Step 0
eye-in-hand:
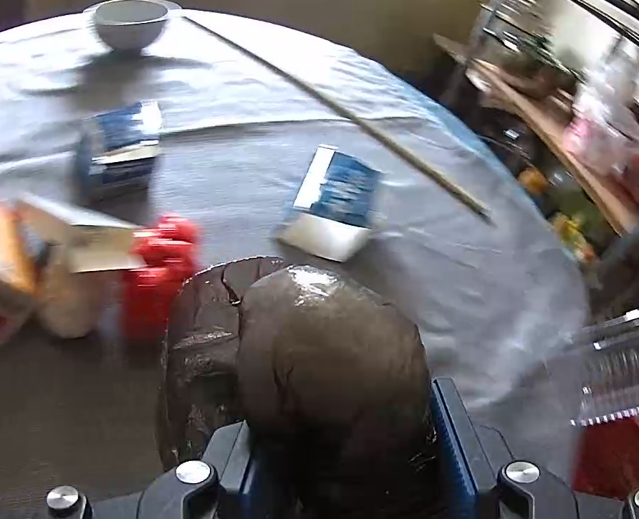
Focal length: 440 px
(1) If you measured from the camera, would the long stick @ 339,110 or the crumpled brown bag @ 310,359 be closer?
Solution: The crumpled brown bag
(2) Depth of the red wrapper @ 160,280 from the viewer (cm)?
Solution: 23.1 cm
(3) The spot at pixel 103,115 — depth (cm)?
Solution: 31.9 cm
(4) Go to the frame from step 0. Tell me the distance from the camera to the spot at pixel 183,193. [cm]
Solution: 34.3 cm
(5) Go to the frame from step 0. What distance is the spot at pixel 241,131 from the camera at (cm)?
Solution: 42.4 cm
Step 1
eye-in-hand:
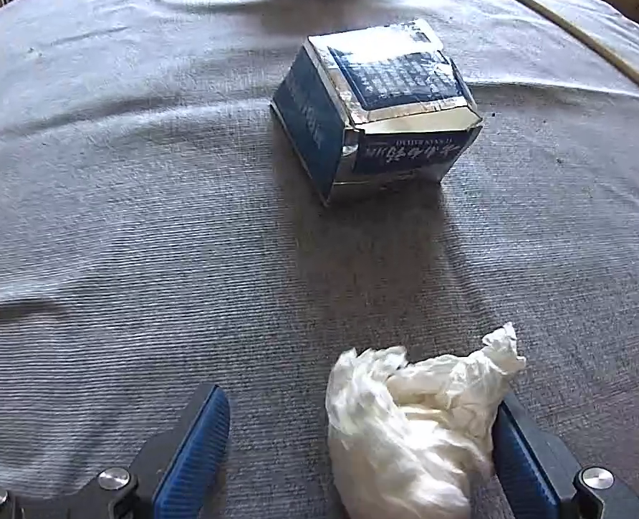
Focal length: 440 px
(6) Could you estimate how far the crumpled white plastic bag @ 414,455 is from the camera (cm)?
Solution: 9.0 cm
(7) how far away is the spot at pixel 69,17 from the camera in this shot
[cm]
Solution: 28.1 cm
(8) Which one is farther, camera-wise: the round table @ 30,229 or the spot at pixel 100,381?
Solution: The round table @ 30,229
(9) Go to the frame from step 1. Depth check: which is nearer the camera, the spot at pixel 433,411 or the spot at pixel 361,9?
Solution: The spot at pixel 433,411
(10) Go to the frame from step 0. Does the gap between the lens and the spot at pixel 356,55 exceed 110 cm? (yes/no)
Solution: No
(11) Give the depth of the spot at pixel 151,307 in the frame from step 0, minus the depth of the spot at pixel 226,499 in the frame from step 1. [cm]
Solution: 11.8 cm
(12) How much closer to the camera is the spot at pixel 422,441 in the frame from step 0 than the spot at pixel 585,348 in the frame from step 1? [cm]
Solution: 4.7 cm
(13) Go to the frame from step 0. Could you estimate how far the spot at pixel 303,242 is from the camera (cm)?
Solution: 33.0 cm
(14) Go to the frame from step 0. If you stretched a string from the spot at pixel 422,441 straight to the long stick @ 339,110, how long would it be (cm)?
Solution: 46.9 cm
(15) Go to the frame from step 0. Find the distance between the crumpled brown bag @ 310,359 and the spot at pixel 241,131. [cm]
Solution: 37.8 cm
